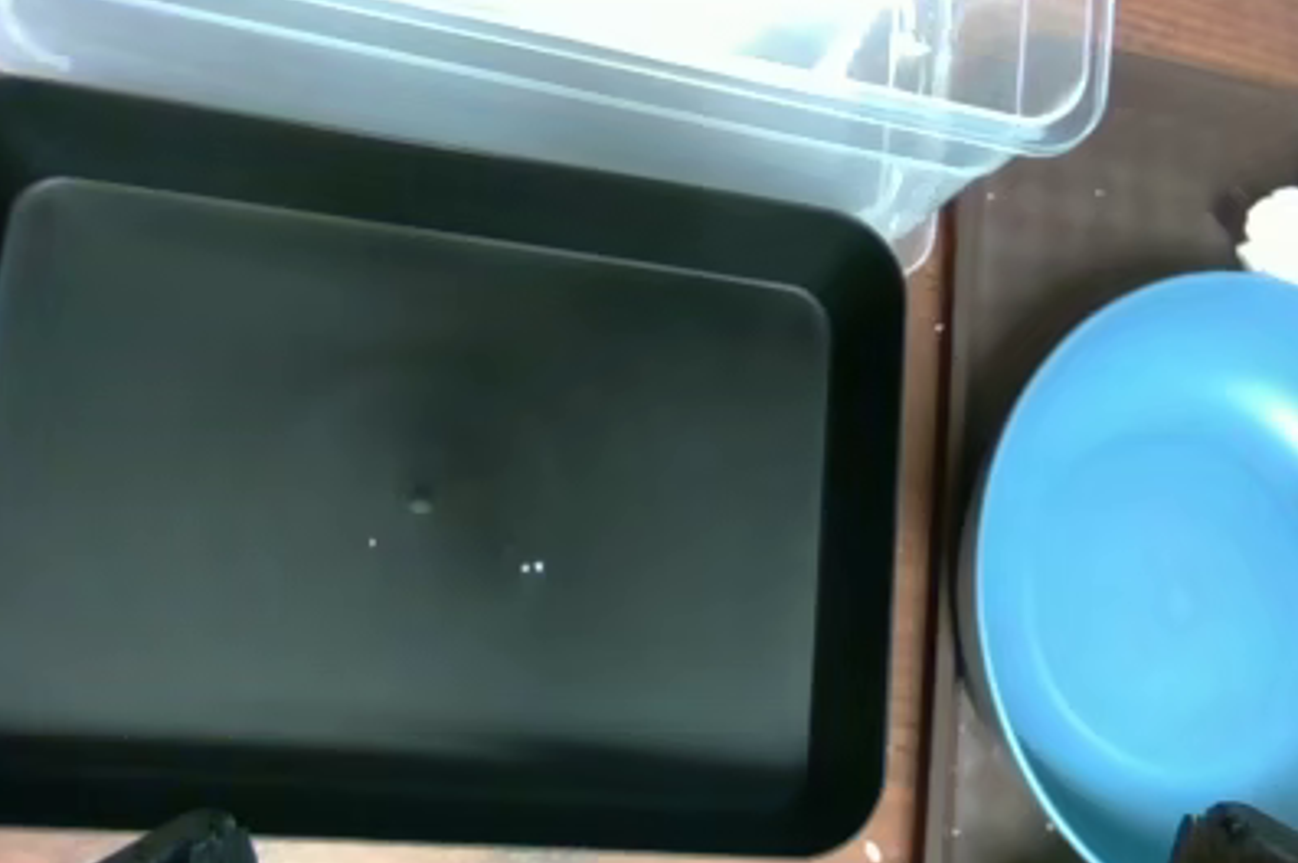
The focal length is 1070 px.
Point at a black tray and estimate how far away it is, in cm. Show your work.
Position in the image: (358, 505)
Edge pixels: (323, 835), (355, 140)
Span in the image = √((355 - 323)² + (835 - 140)²) = 696 px
Actual span ≈ 19.4 cm
Depth = focal length × actual span / span in the image = 1070 × 19.4 / 696 = 29.8 cm
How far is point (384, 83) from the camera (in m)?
0.275
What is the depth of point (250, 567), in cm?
30.0
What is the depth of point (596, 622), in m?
0.319
